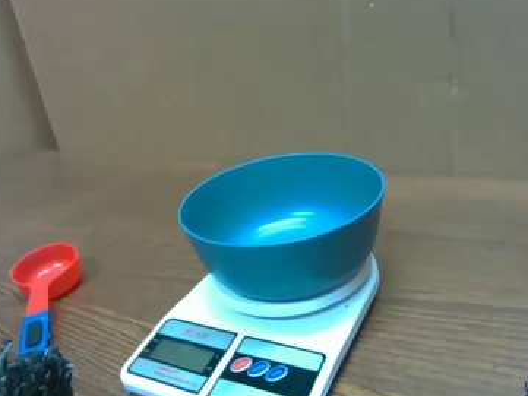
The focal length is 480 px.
In the photo, does the blue bowl at (281, 224) sit to the right or to the left of the fingertips? Answer: left
Imagine sliding the white scale at (228, 360) to where the blue bowl at (281, 224) is: how far left/right, up/down and forward/back does it go, by the camera's axes? Answer: 1 inch right, 4 inches up, 5 inches forward
